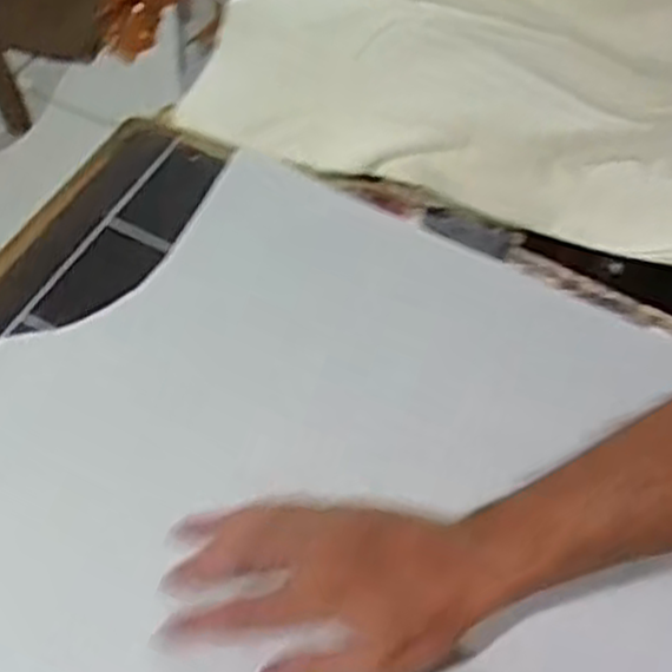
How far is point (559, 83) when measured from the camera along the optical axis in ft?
2.71

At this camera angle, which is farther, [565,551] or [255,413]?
[255,413]

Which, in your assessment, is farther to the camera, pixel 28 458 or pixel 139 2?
pixel 139 2

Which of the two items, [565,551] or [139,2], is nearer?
[565,551]

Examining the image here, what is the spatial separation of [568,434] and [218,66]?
45.6 centimetres

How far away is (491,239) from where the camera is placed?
811mm

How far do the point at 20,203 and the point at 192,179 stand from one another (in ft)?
3.66

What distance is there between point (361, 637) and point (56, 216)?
1.246 ft

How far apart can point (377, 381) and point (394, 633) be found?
7.61 inches

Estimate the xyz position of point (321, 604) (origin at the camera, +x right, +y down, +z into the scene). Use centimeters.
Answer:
(-0.8, 14.2, 50.9)

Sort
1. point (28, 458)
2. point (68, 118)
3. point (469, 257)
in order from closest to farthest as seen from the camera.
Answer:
point (28, 458), point (469, 257), point (68, 118)

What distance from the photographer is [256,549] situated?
521 mm

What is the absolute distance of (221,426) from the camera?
64.5 cm

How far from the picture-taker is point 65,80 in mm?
1907

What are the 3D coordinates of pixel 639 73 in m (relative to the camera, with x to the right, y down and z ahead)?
(0.268, -0.231, 0.825)

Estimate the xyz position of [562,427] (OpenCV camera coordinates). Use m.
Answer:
(0.149, 0.060, 0.625)

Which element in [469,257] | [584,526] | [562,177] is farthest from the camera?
[562,177]

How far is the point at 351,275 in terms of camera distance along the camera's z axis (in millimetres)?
662

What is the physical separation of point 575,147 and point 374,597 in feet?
1.56

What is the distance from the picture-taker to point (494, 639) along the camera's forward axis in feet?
1.80

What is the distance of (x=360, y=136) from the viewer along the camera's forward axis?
0.82 meters

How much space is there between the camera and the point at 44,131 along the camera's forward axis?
1.84 meters

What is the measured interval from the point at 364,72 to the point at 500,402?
34.6 centimetres
